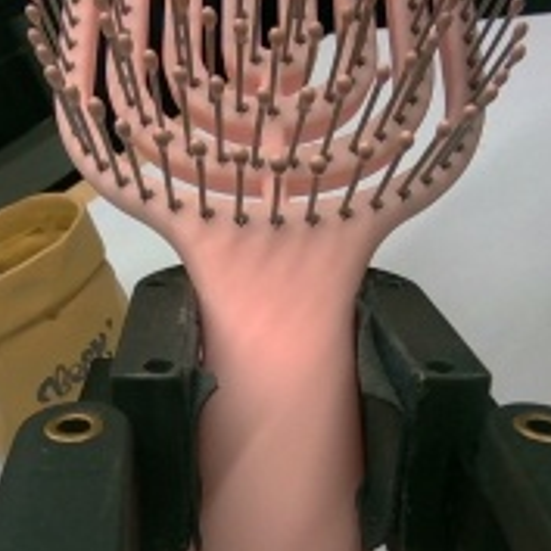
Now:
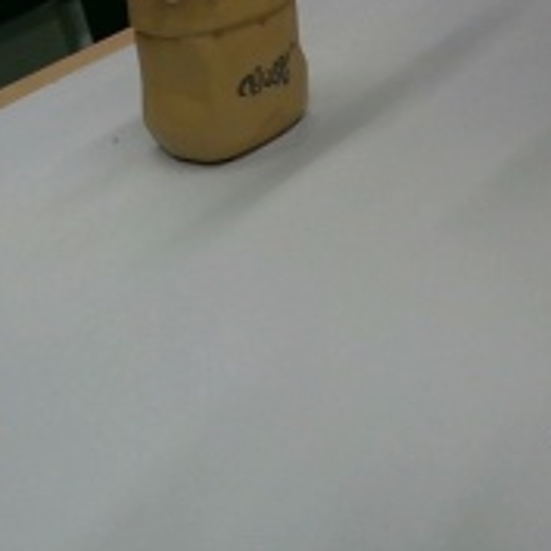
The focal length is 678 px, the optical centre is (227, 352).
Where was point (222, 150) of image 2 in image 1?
hidden
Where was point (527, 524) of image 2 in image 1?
out of view
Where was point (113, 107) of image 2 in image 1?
out of view
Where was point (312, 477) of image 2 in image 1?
out of view
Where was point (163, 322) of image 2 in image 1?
out of view
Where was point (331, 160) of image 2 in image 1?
hidden
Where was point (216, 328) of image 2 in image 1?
out of view
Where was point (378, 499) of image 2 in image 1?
out of view
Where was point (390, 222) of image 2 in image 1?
out of view
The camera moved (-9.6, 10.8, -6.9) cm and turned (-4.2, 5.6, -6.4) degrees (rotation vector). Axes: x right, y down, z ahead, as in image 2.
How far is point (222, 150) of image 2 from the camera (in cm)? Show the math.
In image 1: hidden, so can't triangulate
Depth ~ 31.8 cm
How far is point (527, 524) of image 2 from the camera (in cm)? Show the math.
In image 1: out of view, so can't triangulate
Depth ~ 16.0 cm
